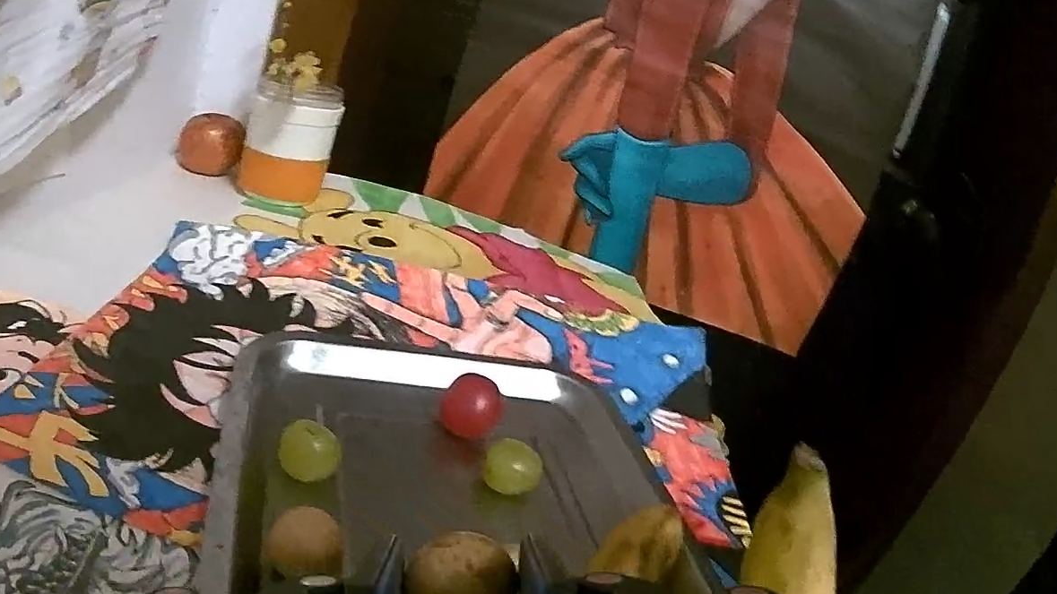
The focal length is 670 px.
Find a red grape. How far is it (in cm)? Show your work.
Pixel: (470, 404)
Edge pixels: (446, 431), (494, 384)
Size in the image = √((494 - 446)² + (431 - 384)²) = 67 px
Real size ≈ 3.2 cm
Depth = focal length × real size / size in the image = 670 × 3.2 / 67 = 32.0 cm
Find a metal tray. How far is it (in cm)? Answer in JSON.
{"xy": [419, 362], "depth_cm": 35.7}
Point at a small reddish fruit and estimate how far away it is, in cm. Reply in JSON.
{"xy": [208, 142], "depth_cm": 55.0}
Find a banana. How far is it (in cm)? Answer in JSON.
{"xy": [638, 543], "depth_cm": 23.9}
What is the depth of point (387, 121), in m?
0.815
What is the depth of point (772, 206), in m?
0.807
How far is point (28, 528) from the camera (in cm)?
19.4
